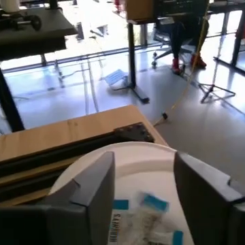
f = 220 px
Measured at the fingertips, my distance to the white bowl seen at x=129, y=167 is 159 mm.
